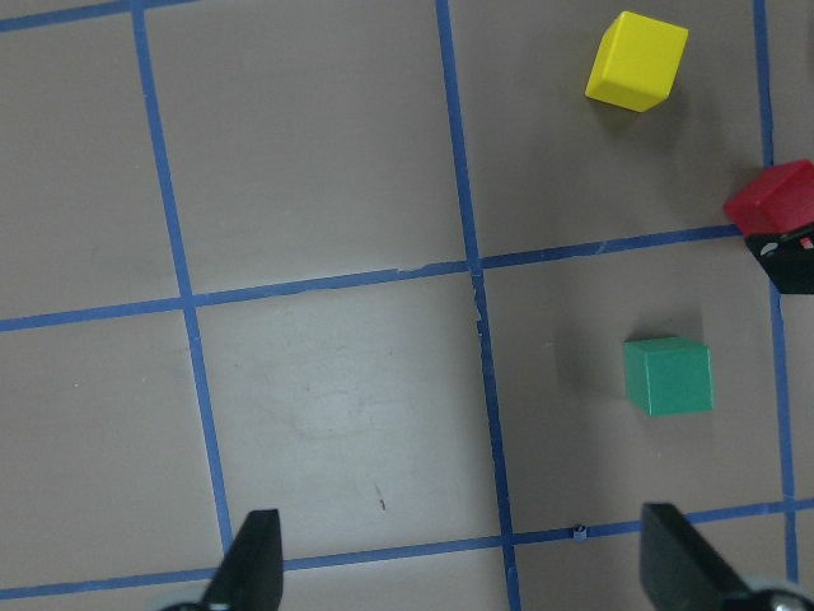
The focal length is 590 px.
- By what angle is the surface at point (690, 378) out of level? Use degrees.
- approximately 2 deg
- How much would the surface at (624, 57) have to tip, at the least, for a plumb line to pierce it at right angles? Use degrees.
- approximately 6 deg
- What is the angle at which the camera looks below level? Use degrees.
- approximately 83 deg
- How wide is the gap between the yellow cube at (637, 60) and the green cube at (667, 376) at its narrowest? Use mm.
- approximately 177 mm
